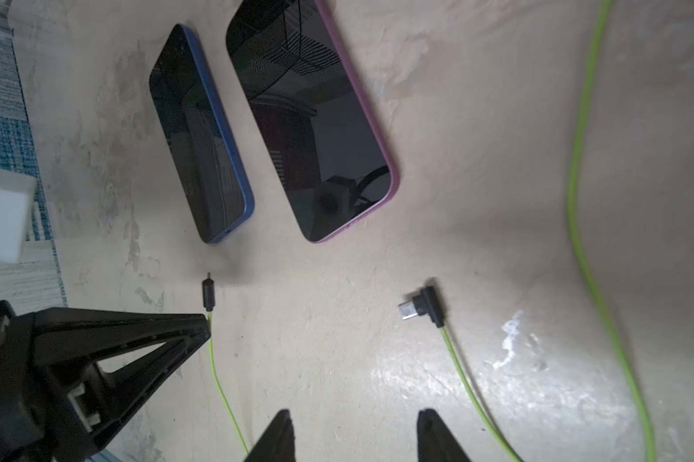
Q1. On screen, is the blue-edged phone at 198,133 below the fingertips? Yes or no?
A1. No.

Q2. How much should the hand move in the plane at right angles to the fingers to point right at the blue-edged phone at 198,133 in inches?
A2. Shift it 5.1 inches to the left and 2.7 inches up.

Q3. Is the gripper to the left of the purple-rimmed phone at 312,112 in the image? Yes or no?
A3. no

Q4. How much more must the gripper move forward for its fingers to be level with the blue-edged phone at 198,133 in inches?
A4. 7.6 inches along the approach axis.

